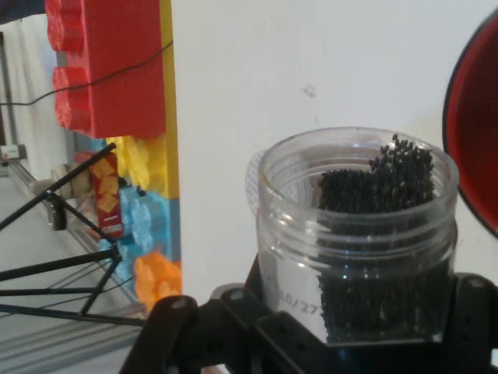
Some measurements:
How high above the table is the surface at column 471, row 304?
8.5 in
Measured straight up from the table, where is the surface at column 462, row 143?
2.1 in
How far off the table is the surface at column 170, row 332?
11.2 in
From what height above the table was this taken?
12.9 in
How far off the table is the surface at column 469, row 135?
1.9 in
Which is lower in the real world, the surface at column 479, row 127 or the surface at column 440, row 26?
the surface at column 440, row 26
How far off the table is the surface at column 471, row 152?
1.9 in
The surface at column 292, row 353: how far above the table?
10.6 in
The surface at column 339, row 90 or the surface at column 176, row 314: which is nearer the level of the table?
the surface at column 339, row 90
